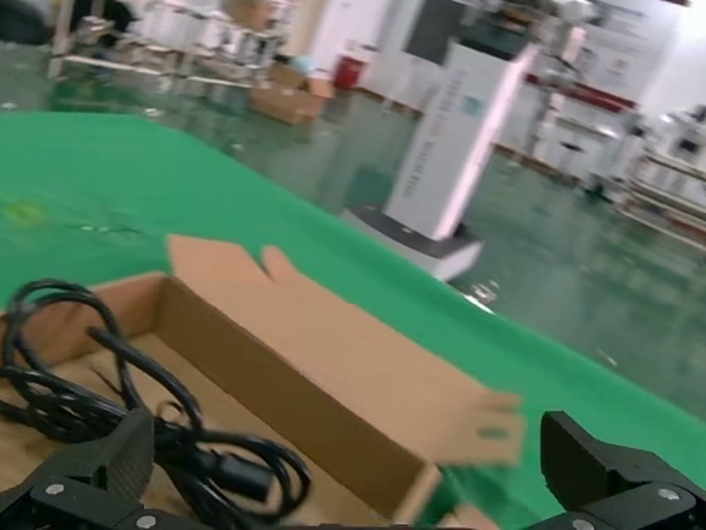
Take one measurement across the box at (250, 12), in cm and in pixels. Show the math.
Physical size ~ 44.8 cm
Edge pixels: (226, 8), (270, 16)
Size in the image = sqrt((270 - 226)**2 + (16 - 8)**2) = 45 px
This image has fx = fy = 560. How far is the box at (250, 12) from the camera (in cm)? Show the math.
Distance = focal length * physical size / size in the image = 560 * 44.8 / 45 = 557.5 cm
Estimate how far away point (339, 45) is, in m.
6.722
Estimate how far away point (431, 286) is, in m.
0.711
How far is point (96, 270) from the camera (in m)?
0.502
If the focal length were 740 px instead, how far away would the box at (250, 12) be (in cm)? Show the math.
Distance = focal length * physical size / size in the image = 740 * 44.8 / 45 = 736.7 cm
